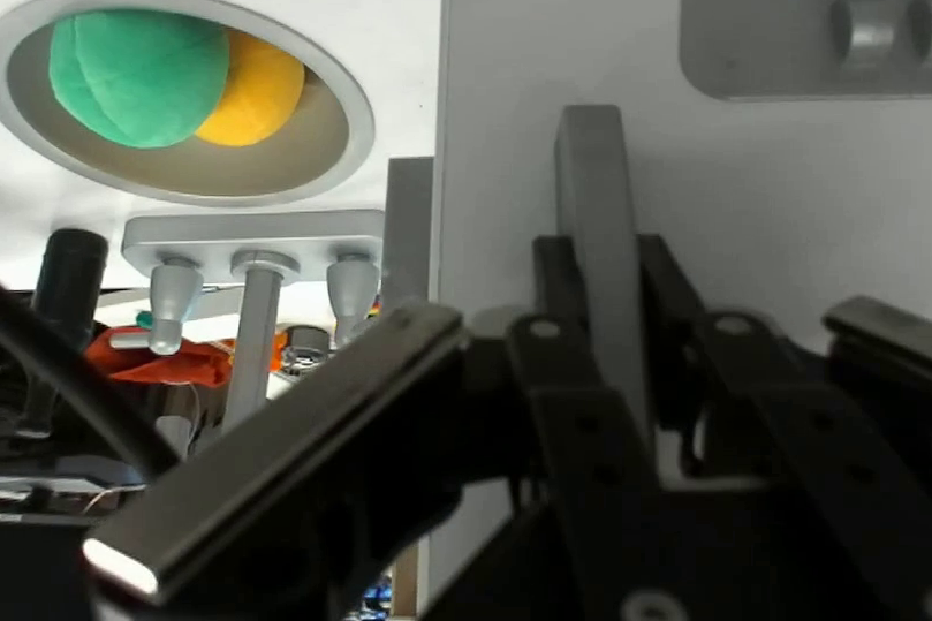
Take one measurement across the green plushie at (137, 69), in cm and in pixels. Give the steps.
Real span: about 5.3 cm
Edge pixels: (129, 146), (144, 11)
Span in pixels = sqrt((144 - 129)^2 + (146 - 11)^2) = 136 px
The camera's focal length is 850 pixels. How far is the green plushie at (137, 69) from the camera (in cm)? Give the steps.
Distance = focal length * real span / span in pixels = 850 * 5.3 / 136 = 33.1 cm
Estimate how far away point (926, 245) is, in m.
0.19
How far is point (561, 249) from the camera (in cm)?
15.8
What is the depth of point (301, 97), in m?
0.38
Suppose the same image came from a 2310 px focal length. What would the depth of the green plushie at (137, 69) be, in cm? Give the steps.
Distance = focal length * real span / span in pixels = 2310 * 5.3 / 136 = 90.0 cm
